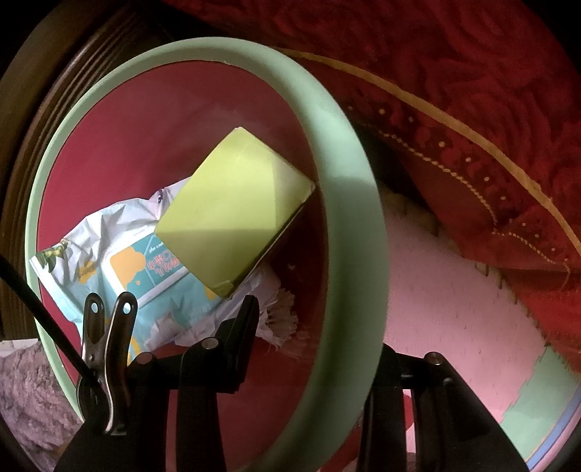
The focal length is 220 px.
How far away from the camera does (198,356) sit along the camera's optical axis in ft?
0.21

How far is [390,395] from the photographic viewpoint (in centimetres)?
4.8

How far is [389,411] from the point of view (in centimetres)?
4.3

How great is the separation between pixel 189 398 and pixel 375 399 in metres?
0.05

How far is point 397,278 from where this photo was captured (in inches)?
11.23

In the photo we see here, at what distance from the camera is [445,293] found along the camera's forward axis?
0.892ft

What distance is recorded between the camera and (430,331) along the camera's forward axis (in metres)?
0.27

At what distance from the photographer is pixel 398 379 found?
0.174 feet

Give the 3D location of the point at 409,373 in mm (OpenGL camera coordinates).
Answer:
(46, -50, -64)

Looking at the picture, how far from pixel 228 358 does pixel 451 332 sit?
354mm

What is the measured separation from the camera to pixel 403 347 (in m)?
0.27

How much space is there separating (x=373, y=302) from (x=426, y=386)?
5.1 centimetres

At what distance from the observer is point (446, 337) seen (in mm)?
260

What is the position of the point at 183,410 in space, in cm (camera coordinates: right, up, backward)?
(-3.0, -4.6, -4.2)

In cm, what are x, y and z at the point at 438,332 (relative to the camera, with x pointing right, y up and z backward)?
(23.1, -13.9, -26.4)
